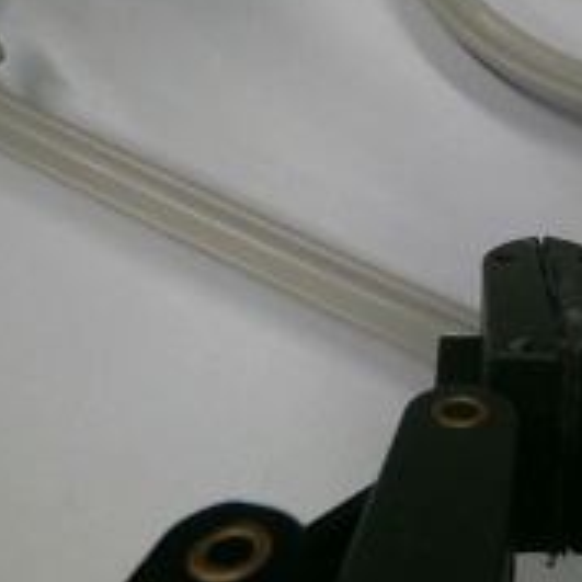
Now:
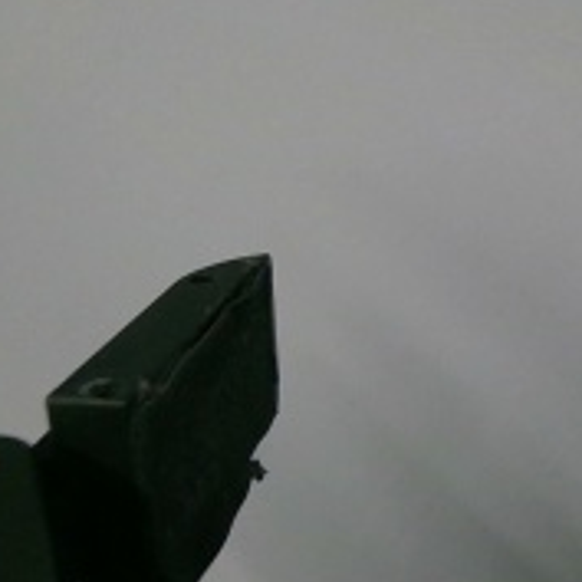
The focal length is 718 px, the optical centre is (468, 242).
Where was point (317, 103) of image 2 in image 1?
[309, 167]
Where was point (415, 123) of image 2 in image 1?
[458, 228]
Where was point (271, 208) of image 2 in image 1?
[215, 365]
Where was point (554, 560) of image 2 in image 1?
out of view
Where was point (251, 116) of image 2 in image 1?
[208, 178]
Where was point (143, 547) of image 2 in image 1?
on the gripper
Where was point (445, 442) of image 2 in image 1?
out of view
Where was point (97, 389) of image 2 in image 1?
on the gripper
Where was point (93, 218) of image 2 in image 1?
out of view
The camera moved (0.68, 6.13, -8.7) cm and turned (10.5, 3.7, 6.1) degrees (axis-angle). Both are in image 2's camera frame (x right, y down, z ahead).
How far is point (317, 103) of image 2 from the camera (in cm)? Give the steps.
Same point in image 1: (309, 167)
Lens distortion: small
Without the rotation = (309, 167) rotated by (-10.5, -3.7, -6.1) degrees = (259, 319)
Shift in y = 319 − 103 = 216 px
Pixels from centre = 319 − 242 = 77 px
Depth = (focal length × move down − pixels from centre × move ahead) ÷ shift = (718 × 6.13 − 77 × (-8.7)) ÷ 216 = (4401.34 − (-669.9)) ÷ 216 = 5071.24 ÷ 216 = 23.5 cm
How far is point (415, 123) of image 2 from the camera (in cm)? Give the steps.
Same point in image 1: (458, 228)
Lens distortion: small
Without the rotation = (458, 228) rotated by (-10.5, -3.7, -6.1) degrees = (417, 364)
Shift in y = 364 − 123 = 241 px
Pixels from centre = 364 − 242 = 122 px
Depth = (focal length × move down − pixels from centre × move ahead) ÷ shift = (718 × 6.13 − 122 × (-8.7)) ÷ 241 = (4401.34 − (-1061.4)) ÷ 241 = 5462.74 ÷ 241 = 22.7 cm
